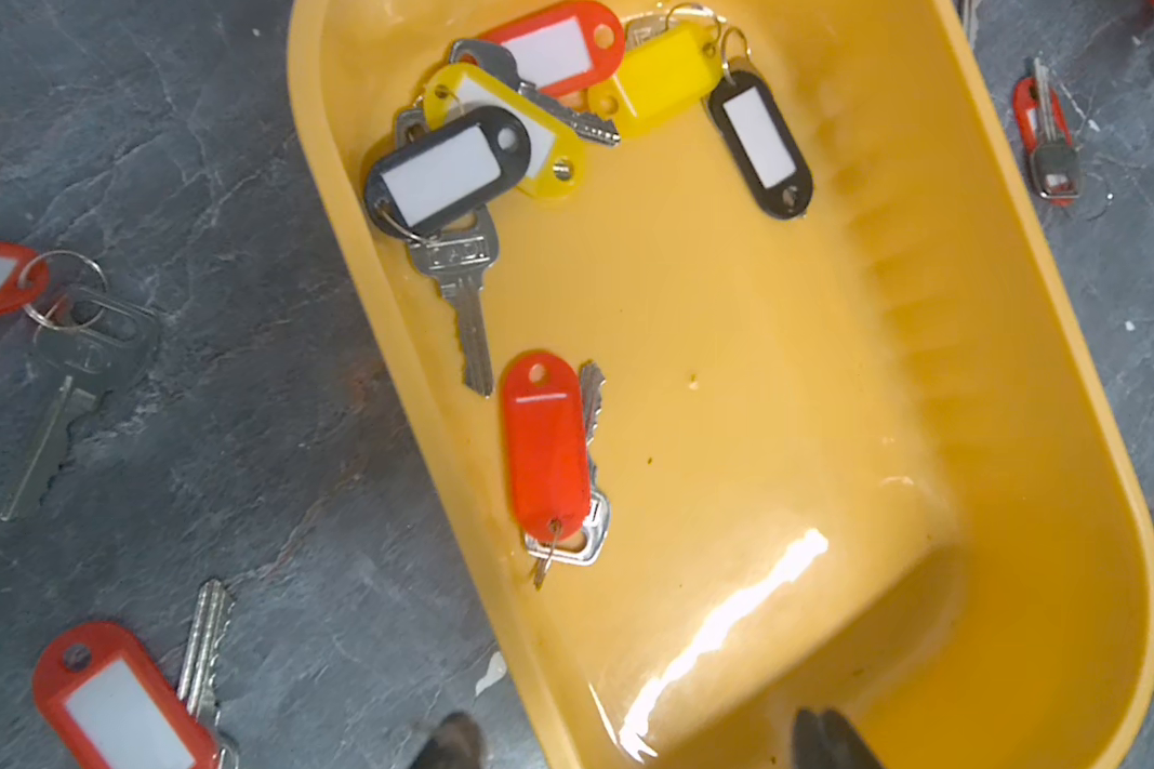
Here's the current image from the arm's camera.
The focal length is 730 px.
Of the yellow tag @ (663,78) and the red-framed tag @ (144,750), how many sit further left in the photo than the red-framed tag @ (144,750): none or one?
Answer: None.
Which side of the yellow tag @ (663,78), left or right in the camera view, faces away from the red-framed tag @ (144,750)?
Answer: Right.
